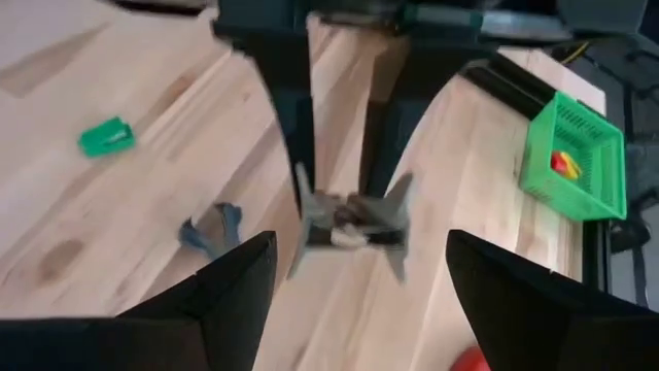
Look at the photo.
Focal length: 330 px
Operator: Depth order question: does the spot at pixel <605, 227> come after the spot at pixel <84, 153> going away from the camera? (yes/no)
Robot: Yes
Operator: From the camera's point of view, which is nearer: the spot at pixel <220, 223> or the spot at pixel <289, 149>?
Robot: The spot at pixel <289, 149>
Operator: distance from camera to the spot at pixel <528, 184>?
Robot: About 41.6 cm
Operator: Range to the spot at pixel <454, 153>?
Robot: About 41.8 cm
Operator: i need the depth for the spot at pixel <38, 15>
Robot: About 31.7 cm
